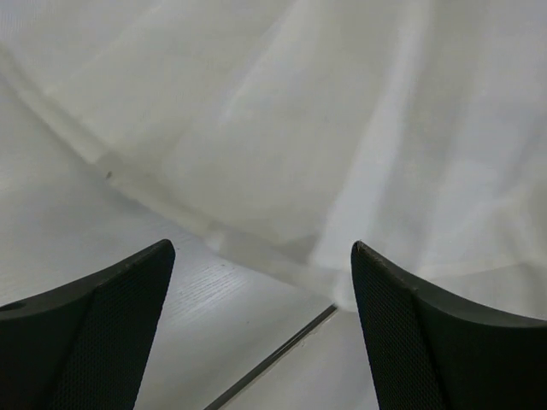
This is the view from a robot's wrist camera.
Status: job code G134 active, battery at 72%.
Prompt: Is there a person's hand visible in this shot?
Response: No, none is visible.

Prompt: i need the depth for the point near (342,129)
No need to be exact.
Response: Its depth is about 46 cm.

Prompt: How far is pixel (509,323) from me, looking through this camera? No need to be exact.
Response: Around 6 cm.

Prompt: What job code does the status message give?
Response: The job code is G134.

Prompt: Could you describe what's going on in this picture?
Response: A pale, thin piece of fabric with soft folds and a hemmed edge lies across a light grey or white surface. Two dark gripper fingers reach in from the lower left and lower right, and a dark line runs along the surface between them. The view is dim and slightly blurry.

Prompt: closest to cam between pixel (74,71) and pixel (341,372)?
Response: That would be pixel (74,71).

